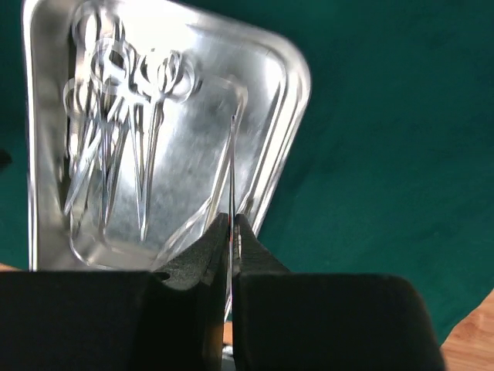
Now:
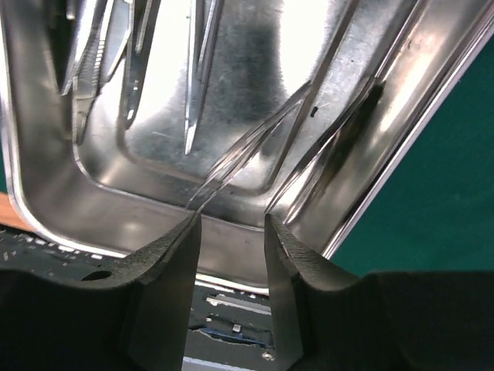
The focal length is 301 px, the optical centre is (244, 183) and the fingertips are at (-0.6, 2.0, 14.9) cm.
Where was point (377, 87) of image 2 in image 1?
[250, 201]
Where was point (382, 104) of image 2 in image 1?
[254, 210]
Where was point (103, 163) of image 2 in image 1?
[90, 249]
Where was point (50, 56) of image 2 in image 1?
[58, 194]
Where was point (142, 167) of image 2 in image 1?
[115, 250]
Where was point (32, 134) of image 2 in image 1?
[46, 234]
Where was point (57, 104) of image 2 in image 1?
[61, 217]
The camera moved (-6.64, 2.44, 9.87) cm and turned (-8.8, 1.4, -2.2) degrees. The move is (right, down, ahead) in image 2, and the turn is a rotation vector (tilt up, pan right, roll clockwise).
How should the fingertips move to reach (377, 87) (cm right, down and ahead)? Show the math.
Same point in image 1: (250, 201)
Lens distortion: small
Without the rotation = (250, 201) rotated by (8.8, -1.4, 2.2) degrees = (243, 155)
Disparity in x = 243 − 377 = -134 px
Pixels from centre = 243 − 244 = -1 px
Depth = (focal length × move right − pixels from centre × move ahead) / disparity = (301 × (-6.64) − (-1) × 9.87) / (-134) = (-1998.64 − (-9.87)) / (-134) = -1988.77 / (-134) = 14.8 cm
Right of the camera = (x − centre x) × depth / focal length = (377 − 244) × 14.8 / 301 = 6.5 cm
Down from the camera = (y − centre y) × depth / focal length = (87 − 183) × 14.8 / 301 = -4.7 cm
Offset = (right, down, depth) − fingertips = (6.5, -4.7, 14.8) − (-0.6, 2.0, 14.9) = (7.1, -6.7, -0.1) cm
Would closing now pinch that exact spot? no
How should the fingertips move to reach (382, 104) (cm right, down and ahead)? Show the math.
Same point in image 1: (254, 210)
Lens distortion: small
Without the rotation = (254, 210) rotated by (8.8, -1.4, 2.2) degrees = (246, 164)
Disparity in x = 246 − 382 = -136 px
Pixels from centre = 246 − 244 = 2 px
Depth = (focal length × move right − pixels from centre × move ahead) / disparity = (301 × (-6.64) − 2 × 9.87) / (-136) = (-1998.64 − 19.74) / (-136) = -2018.38 / (-136) = 14.8 cm
Right of the camera = (x − centre x) × depth / focal length = (382 − 244) × 14.8 / 301 = 6.8 cm
Down from the camera = (y − centre y) × depth / focal length = (104 − 183) × 14.8 / 301 = -3.9 cm
Offset = (right, down, depth) − fingertips = (6.8, -3.9, 14.8) − (-0.6, 2.0, 14.9) = (7.4, -5.9, -0.1) cm
Would closing now pinch that exact spot? no
